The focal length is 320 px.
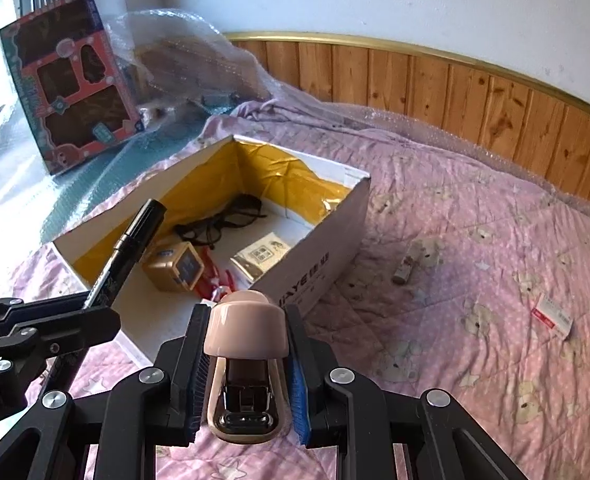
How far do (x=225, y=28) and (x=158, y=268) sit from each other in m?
0.726

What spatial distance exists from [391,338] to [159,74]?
87.2 cm

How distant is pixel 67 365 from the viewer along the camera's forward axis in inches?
4.93

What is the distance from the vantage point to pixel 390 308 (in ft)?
1.212

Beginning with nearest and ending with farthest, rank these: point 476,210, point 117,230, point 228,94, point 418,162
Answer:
point 117,230 → point 476,210 → point 418,162 → point 228,94

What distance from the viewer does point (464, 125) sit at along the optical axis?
0.605 meters

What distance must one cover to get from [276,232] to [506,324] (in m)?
0.349

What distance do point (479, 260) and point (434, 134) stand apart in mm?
343

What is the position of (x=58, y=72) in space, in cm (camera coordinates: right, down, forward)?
(-58.8, -43.5, 58.0)

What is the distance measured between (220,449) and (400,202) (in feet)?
1.472

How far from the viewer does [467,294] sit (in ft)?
1.245

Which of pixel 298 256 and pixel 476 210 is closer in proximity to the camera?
pixel 298 256

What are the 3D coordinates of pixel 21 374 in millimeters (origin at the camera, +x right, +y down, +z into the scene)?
(-90, 48, 73)

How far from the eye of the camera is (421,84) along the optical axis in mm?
603

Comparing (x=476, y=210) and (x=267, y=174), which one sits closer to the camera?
(x=267, y=174)

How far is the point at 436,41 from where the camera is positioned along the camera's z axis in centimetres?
53.0

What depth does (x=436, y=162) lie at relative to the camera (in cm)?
63.4

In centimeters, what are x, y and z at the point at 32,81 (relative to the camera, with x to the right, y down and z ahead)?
(-65.0, -40.9, 54.5)

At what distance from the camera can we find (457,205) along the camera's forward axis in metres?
0.523

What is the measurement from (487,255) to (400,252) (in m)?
0.147

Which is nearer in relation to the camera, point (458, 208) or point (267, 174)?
point (267, 174)

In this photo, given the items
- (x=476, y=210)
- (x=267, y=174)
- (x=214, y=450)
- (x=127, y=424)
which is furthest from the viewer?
(x=476, y=210)

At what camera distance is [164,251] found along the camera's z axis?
1.191 feet
